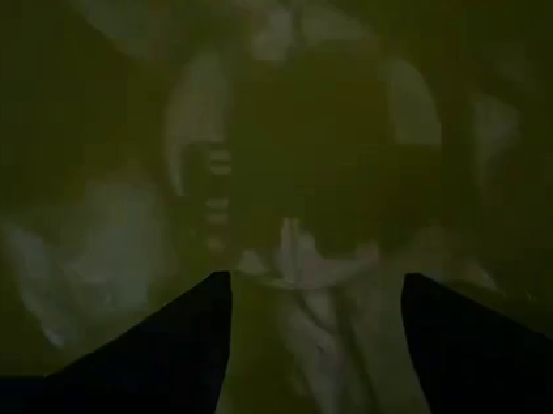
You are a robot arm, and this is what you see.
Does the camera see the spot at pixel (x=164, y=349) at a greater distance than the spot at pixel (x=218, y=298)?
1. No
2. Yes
1

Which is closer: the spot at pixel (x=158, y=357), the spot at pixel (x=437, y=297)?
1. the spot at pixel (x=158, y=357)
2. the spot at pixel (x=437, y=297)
1

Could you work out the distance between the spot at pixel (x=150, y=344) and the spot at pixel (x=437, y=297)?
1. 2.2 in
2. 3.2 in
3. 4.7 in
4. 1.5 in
1

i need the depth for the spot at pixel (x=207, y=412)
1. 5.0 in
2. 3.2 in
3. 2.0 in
2

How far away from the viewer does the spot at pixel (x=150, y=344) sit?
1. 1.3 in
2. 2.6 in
2

